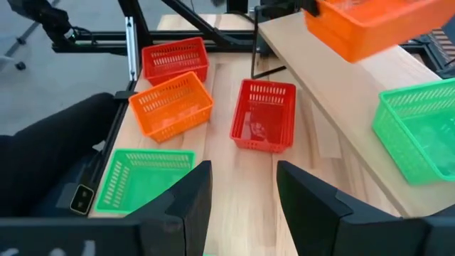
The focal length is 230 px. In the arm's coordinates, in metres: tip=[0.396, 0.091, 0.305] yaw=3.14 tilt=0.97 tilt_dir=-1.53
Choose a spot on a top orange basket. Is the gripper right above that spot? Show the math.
Top orange basket: pixel (360, 27)
Where the gripper would land: (246, 253)
Error right in the image: about 0.123 m
Error up in the image: about 0.171 m
Image right, in the arm's axes = (cos(yaw), sin(yaw)) = (cos(3.14), sin(3.14)) = (-1.000, 0.002)
Image up, in the arm's axes = (-sin(yaw), cos(yaw)) = (-0.002, -1.000)
Move = error right * image right + error up * image up = 0.123 * (-1.000, 0.002) + 0.171 * (-0.002, -1.000) = (-0.123, -0.171) m
New position = tip + move = (0.396, 0.091) + (-0.123, -0.171) = (0.273, -0.080) m
Distance to move = sqrt((-0.123)^2 + (-0.171)^2) = 0.211 m
Lined up (within 0.02 m)? 0.211 >= 0.02, so no
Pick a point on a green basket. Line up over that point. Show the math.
Green basket: pixel (414, 118)
Where the gripper would land: (246, 253)
Error right in the image: about 0.238 m
Error up in the image: about 0.144 m
Image right, in the arm's axes = (cos(yaw), sin(yaw)) = (cos(3.14), sin(3.14)) = (-1.000, 0.002)
Image up, in the arm's axes = (-sin(yaw), cos(yaw)) = (-0.002, -1.000)
Move = error right * image right + error up * image up = 0.238 * (-1.000, 0.002) + 0.144 * (-0.002, -1.000) = (-0.238, -0.144) m
New position = tip + move = (0.396, 0.091) + (-0.238, -0.144) = (0.158, -0.053) m
Distance to move = sqrt((-0.238)^2 + (-0.144)^2) = 0.278 m
Lined up already (within 0.02 m)? 0.278 >= 0.02, so no
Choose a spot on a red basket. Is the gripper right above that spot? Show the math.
Red basket: pixel (263, 123)
Where the gripper would land: (246, 253)
Error right in the image: about 0.048 m
Error up in the image: about 0.249 m
Image right, in the arm's axes = (cos(yaw), sin(yaw)) = (cos(3.14), sin(3.14)) = (-1.000, 0.002)
Image up, in the arm's axes = (-sin(yaw), cos(yaw)) = (-0.002, -1.000)
Move = error right * image right + error up * image up = 0.048 * (-1.000, 0.002) + 0.249 * (-0.002, -1.000) = (-0.048, -0.249) m
New position = tip + move = (0.396, 0.091) + (-0.048, -0.249) = (0.348, -0.158) m
Distance to move = sqrt((-0.048)^2 + (-0.249)^2) = 0.254 m
Lined up (within 0.02 m)? 0.254 >= 0.02, so no
